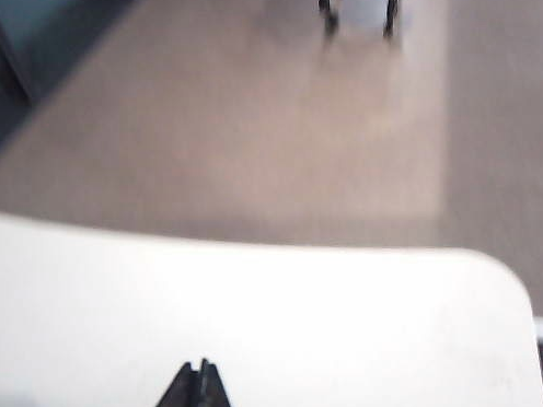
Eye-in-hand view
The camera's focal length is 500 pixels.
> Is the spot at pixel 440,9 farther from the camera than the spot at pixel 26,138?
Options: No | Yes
Yes
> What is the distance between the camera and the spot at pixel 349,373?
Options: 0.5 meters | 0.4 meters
0.4 meters
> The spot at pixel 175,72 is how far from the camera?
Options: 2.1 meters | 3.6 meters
2.1 meters
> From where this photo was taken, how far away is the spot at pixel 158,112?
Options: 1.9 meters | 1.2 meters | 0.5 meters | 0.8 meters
1.9 meters
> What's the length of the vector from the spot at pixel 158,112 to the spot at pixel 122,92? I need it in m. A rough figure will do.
0.2 meters
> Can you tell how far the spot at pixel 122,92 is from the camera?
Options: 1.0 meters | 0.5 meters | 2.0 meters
2.0 meters
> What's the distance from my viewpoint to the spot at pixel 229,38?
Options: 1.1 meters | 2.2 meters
2.2 meters
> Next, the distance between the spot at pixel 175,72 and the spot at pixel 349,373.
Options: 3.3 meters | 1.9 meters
1.9 meters
